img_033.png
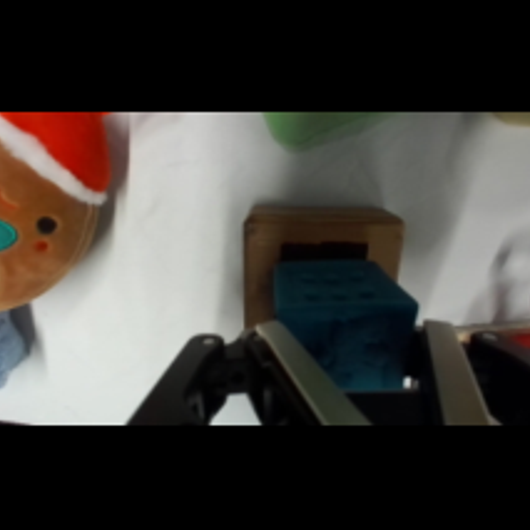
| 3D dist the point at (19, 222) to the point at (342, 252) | 16.0 centimeters |
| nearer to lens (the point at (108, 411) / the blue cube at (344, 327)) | the blue cube at (344, 327) |
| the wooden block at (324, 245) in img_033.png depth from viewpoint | 16.2 centimeters |
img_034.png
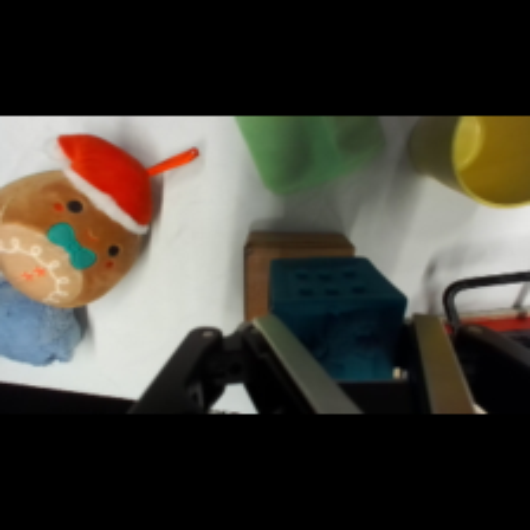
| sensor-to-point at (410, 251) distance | 26.6 centimeters |
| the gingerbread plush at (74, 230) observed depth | 19.6 centimeters |
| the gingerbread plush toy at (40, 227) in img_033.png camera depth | 15.1 centimeters |
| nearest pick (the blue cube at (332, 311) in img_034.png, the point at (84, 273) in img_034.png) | the blue cube at (332, 311) in img_034.png |
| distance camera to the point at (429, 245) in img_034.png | 26.3 centimeters |
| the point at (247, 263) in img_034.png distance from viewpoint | 22.7 centimeters |
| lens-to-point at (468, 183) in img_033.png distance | 18.8 centimeters |
